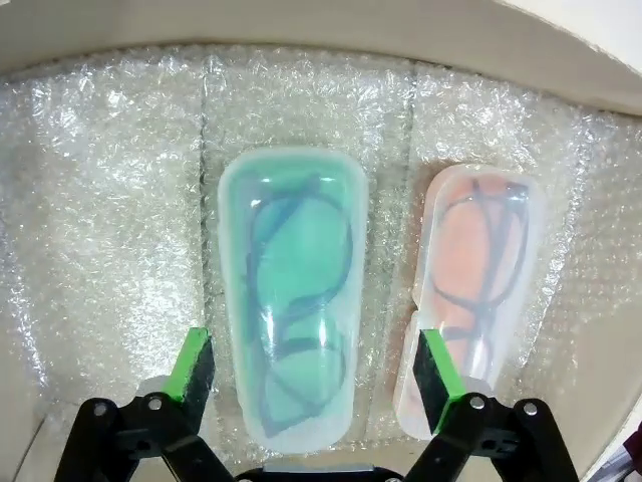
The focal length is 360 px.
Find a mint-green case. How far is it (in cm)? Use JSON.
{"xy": [291, 292], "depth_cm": 16.3}
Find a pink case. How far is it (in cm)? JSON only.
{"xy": [483, 271], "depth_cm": 17.0}
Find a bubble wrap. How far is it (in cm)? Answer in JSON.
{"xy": [110, 230], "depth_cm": 15.6}
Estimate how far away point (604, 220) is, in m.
0.165
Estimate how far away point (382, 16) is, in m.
0.092
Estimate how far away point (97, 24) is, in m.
0.085
